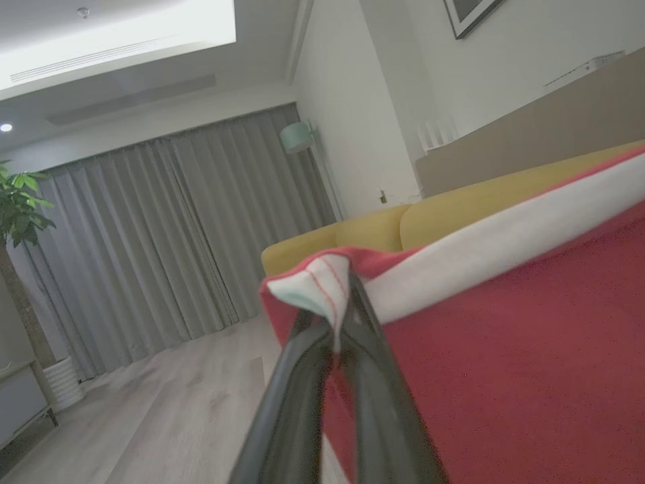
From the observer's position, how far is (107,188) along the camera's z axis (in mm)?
3317

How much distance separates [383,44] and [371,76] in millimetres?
184

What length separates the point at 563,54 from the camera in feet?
3.798

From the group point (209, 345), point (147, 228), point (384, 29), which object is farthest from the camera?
point (147, 228)

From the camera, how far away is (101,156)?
331.2 cm

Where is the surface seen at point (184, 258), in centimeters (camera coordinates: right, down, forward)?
(-142.6, 17.2, 342.7)

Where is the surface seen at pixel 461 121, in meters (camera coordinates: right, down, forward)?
(0.750, -0.652, 1.764)

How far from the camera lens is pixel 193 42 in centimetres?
267.7

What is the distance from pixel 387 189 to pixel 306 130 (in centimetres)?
128.8

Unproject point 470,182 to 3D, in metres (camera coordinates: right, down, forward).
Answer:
(0.681, -0.274, 1.492)

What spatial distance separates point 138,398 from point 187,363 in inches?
18.64

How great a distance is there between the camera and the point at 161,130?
11.096ft

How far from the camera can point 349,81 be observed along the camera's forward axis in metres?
2.302

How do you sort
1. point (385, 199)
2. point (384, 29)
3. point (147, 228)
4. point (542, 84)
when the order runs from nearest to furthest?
point (542, 84), point (384, 29), point (385, 199), point (147, 228)

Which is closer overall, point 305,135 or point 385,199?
point 385,199

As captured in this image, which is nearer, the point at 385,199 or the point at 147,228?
the point at 385,199

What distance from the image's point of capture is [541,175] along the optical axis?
2.783 feet

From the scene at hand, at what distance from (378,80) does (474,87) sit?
0.566 meters

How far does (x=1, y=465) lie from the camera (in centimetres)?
179.2

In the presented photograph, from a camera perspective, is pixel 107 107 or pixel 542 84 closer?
pixel 542 84

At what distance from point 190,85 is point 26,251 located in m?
2.223

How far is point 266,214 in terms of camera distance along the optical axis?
142.20 inches

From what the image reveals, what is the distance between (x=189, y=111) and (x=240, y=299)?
6.601 ft
